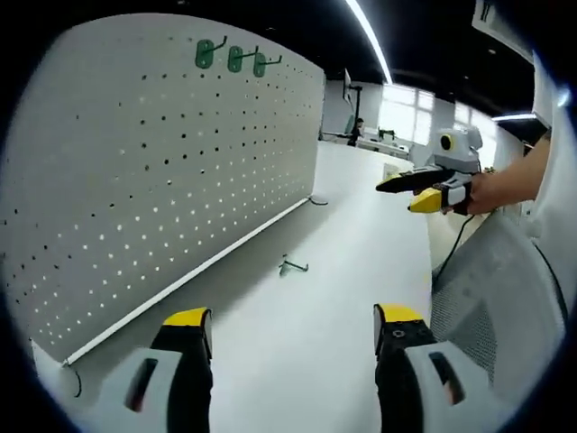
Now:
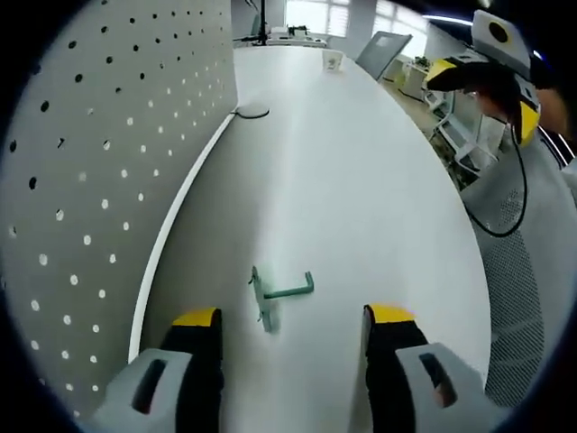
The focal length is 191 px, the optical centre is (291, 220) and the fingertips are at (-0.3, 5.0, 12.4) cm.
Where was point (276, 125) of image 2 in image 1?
[328, 211]
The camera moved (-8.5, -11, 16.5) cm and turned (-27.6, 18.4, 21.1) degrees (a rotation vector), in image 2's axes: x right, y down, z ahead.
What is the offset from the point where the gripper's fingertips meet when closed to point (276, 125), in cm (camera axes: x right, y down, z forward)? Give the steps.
Same point in image 1: (328, 211)
Lens distortion: too large to triangulate
Depth ≈ 25.0 cm
Right of the camera ≈ -2.2 cm
Down from the camera ≈ -13.6 cm
From the fingertips = (right, down, depth) − fingertips = (-2.2, -13.6, 25.0) − (-0.3, 5.0, 12.4) = (-1.9, -18.6, 12.6) cm
Between the fingers? no
